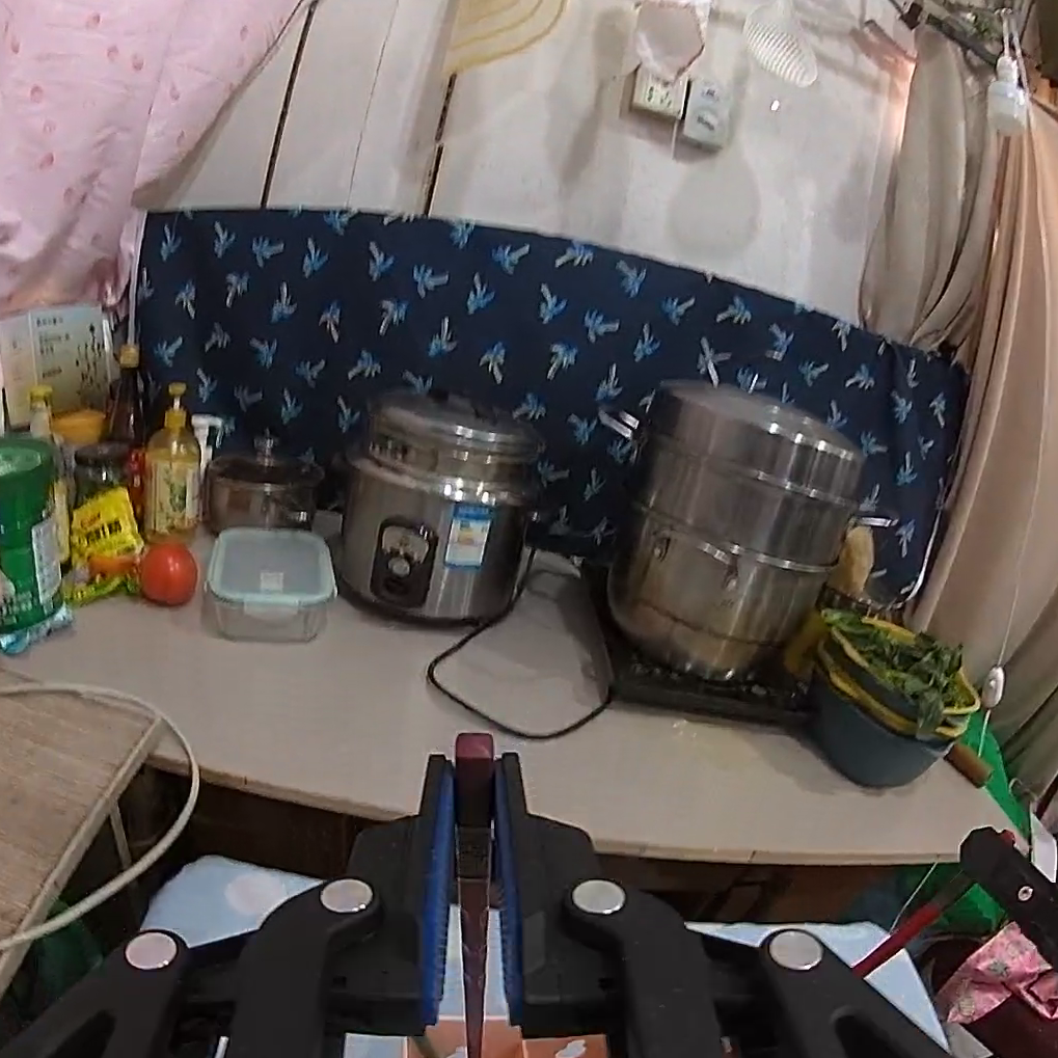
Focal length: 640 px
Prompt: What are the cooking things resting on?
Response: A light-coloured countertop

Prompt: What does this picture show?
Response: A gripper holds a narrow dark red-handled object in front of a kitchen counter with a rice cooker, a tall steel pot, bottles and food on it.

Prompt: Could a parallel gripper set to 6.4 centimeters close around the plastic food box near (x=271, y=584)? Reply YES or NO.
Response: NO.

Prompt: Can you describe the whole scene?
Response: A pale counter stands against a wall partly covered by dark blue fabric with a light blue plant-like pattern. Bottles, a tomato, a clear container and a rice cooker are on the left and middle, while a tall steel pot and a basket of leafy greens are on the right. Curtains hang at both sides, and a black gripper with blue pads is in the foreground.

